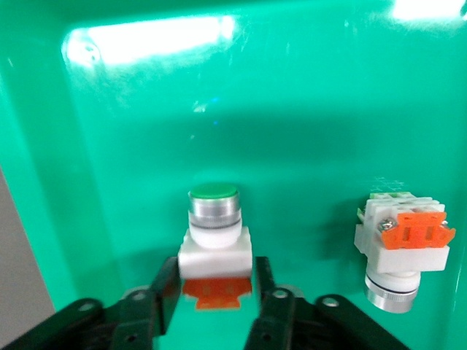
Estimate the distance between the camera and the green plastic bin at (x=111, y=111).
Somewhere near 14.6 centimeters.

